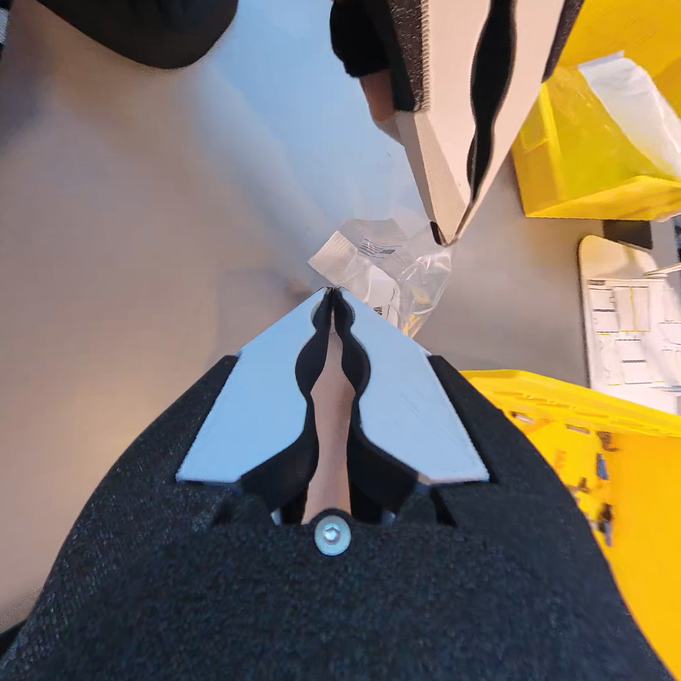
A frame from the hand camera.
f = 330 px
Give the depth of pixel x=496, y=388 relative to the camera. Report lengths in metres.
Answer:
Looks like 0.212 metres.
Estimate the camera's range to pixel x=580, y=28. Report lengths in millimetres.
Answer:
About 335 millimetres from the camera.
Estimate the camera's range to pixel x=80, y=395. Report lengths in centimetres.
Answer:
18.5 centimetres.
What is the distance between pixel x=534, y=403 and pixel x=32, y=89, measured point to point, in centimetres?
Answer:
approx 39.0 centimetres
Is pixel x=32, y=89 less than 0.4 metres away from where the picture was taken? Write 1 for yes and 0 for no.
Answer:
1
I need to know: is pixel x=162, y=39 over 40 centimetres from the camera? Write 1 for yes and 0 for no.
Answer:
0
